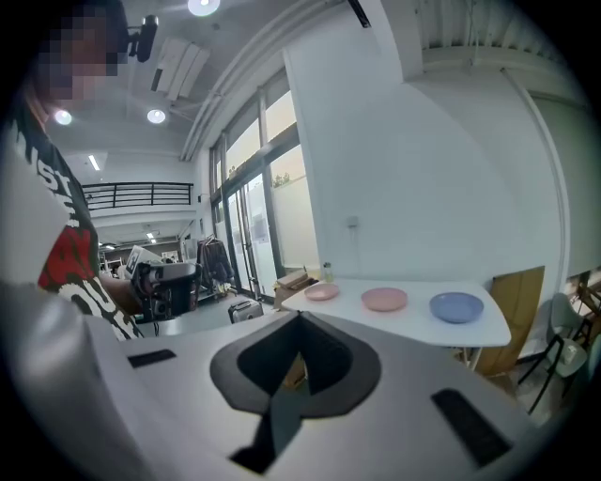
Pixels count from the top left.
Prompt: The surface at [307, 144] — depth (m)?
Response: Around 1.265 m.

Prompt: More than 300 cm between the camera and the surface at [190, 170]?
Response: Yes.

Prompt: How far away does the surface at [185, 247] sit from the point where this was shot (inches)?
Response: Around 145.6 in.

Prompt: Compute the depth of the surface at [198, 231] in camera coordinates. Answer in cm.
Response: Around 368.5 cm.

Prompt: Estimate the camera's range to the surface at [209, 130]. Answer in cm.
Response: Around 276.0 cm.

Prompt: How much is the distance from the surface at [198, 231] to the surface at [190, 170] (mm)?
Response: Around 2197 mm.

